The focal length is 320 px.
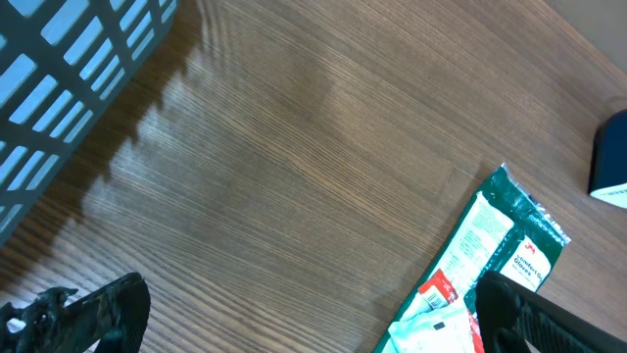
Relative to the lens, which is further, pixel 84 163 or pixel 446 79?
pixel 446 79

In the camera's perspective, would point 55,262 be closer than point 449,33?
Yes

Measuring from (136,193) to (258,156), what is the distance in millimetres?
105

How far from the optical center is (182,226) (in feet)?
0.882

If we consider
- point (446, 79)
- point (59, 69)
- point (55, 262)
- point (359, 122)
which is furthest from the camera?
point (446, 79)

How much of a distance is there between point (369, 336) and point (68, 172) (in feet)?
0.985

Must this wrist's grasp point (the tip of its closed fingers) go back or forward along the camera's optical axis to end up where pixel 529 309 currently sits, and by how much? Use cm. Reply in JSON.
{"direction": "back", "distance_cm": 2.3}

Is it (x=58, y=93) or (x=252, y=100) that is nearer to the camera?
(x=58, y=93)

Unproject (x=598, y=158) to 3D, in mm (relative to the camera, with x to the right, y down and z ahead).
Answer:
(366, -25, 406)

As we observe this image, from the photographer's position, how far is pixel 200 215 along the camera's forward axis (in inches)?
10.77

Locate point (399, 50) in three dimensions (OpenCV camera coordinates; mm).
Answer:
(93, -140, 349)

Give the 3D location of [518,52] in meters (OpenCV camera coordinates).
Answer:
(0.260, -0.159, 0.401)

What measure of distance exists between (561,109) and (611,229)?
17.4 centimetres

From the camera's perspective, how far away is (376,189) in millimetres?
324

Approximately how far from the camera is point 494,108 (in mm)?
380

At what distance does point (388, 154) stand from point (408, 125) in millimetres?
42

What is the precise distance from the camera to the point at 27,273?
235mm

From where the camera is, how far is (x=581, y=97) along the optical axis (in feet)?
1.398

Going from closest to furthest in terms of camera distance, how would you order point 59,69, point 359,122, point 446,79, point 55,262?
1. point 59,69
2. point 55,262
3. point 359,122
4. point 446,79

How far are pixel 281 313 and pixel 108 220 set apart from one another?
0.542 feet

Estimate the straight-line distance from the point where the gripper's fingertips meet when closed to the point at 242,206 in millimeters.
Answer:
200

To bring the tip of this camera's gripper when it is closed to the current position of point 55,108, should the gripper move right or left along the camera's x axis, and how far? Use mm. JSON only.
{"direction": "left", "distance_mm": 155}

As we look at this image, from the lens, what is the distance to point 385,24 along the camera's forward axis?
1.138 ft

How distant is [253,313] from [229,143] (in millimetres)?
151

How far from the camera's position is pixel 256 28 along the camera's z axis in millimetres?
304

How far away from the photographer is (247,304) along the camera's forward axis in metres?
0.278

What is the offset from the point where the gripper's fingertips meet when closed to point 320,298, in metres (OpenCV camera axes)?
(0.007, 0.079, 0.202)
